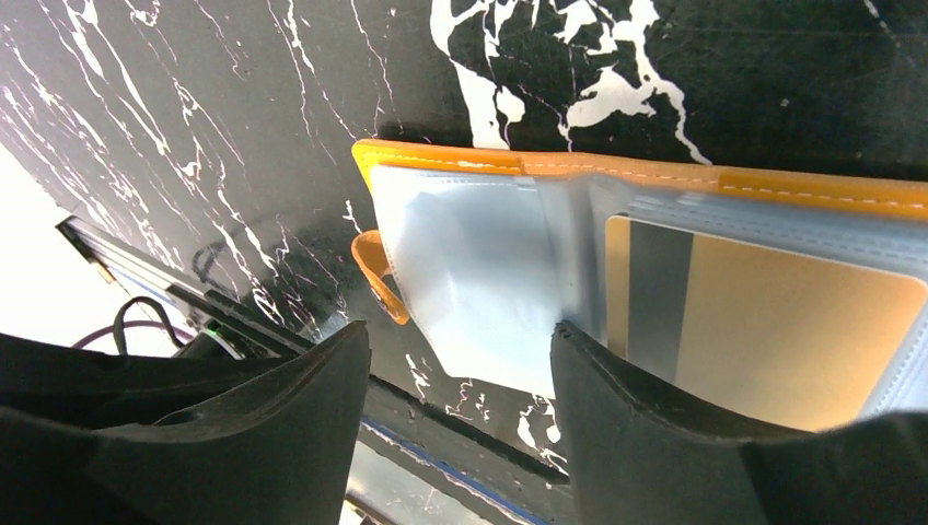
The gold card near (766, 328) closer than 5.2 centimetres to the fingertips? Nope
